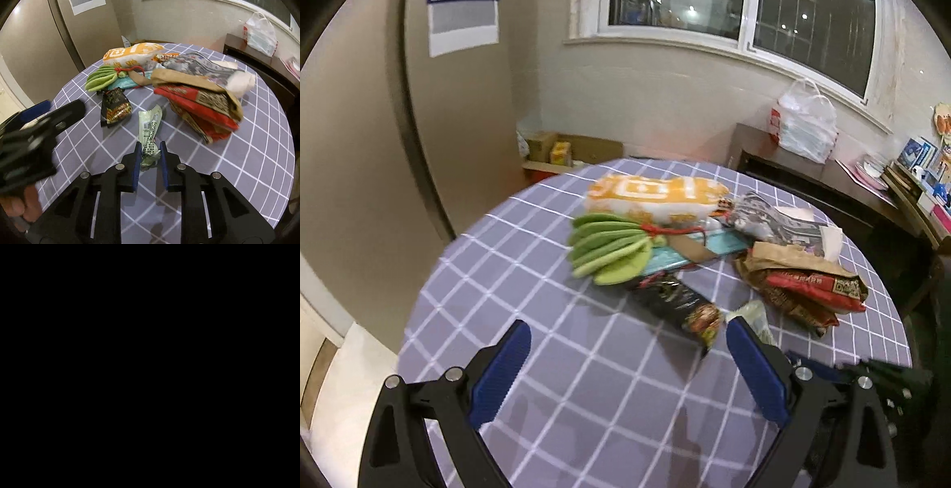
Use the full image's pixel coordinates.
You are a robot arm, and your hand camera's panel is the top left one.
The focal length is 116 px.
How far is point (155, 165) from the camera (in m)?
0.119
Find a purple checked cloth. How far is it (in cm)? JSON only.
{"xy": [243, 150], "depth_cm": 10.6}
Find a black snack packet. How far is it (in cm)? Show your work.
Position in the image: (114, 107)
Edges: (100, 113), (128, 99)
Span in the image = √((128 − 100)² + (113 − 99)²) = 31 px
Actual span ≈ 4.2 cm
Depth = focal length × actual span ÷ span in the image = 116 × 4.2 ÷ 31 = 15.7 cm
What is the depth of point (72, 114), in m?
0.080
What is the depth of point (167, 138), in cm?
13.5
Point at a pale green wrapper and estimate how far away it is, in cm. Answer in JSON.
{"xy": [150, 125], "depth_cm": 13.4}
